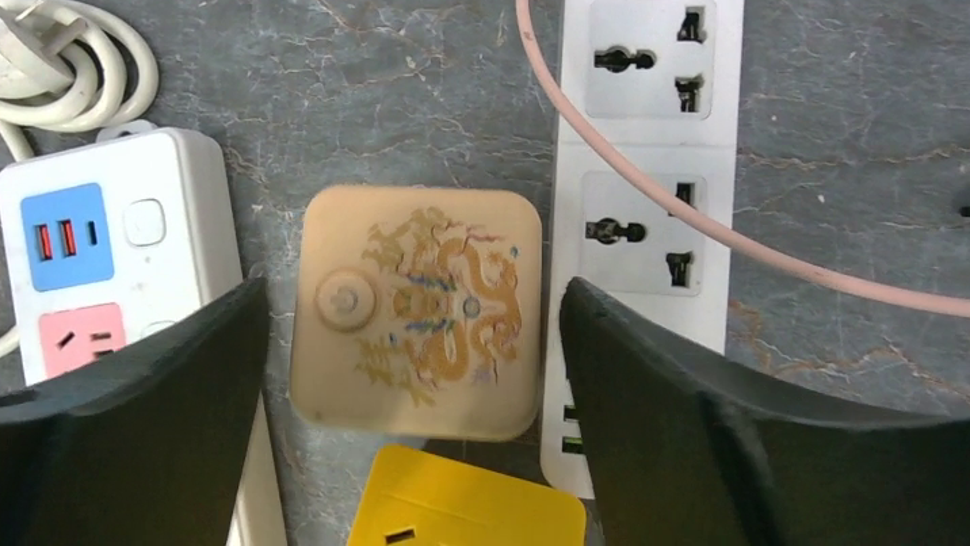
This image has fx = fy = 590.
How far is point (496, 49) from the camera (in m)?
0.203
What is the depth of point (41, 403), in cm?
7.2
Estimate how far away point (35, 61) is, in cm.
20.3
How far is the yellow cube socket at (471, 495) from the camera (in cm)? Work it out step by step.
Actual span ≈ 5.5 cm
Edges: (363, 495), (571, 495)
Span in the image = 571 - 363 = 208 px
Distance from the camera = focal length * actual span / span in the image = 590 * 5.5 / 208 = 15.6 cm
